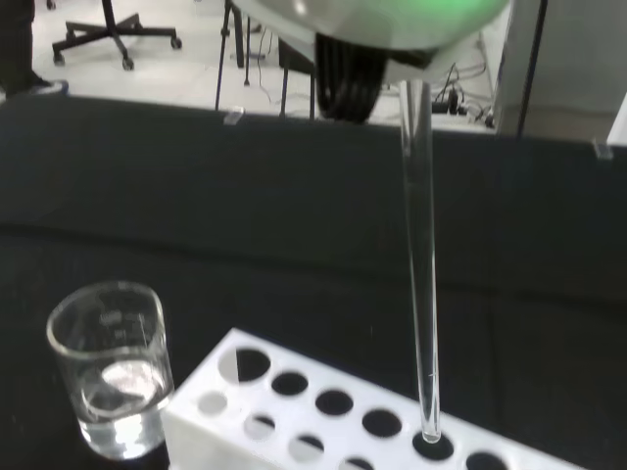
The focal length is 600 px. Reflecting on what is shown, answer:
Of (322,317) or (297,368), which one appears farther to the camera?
(322,317)

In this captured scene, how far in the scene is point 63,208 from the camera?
64.9 centimetres

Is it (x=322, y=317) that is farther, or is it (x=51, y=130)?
(x=51, y=130)

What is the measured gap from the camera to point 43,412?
1.419 ft

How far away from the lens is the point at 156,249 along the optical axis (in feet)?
1.942

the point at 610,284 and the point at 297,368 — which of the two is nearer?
the point at 297,368

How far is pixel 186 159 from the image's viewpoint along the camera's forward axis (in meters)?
0.743

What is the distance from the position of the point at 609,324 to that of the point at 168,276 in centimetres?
39.1

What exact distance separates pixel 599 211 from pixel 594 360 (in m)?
0.238

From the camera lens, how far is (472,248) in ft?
1.971

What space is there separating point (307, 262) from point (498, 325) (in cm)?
18.3

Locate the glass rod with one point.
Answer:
(420,283)

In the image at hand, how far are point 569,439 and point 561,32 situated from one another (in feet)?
6.551

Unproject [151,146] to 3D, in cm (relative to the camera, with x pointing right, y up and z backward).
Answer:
(-21.2, 11.5, -77.2)

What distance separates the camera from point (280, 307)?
52.4cm

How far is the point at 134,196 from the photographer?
2.201 ft

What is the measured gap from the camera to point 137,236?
0.608 metres

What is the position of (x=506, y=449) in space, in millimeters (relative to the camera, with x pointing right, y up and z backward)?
(97, -110, -309)
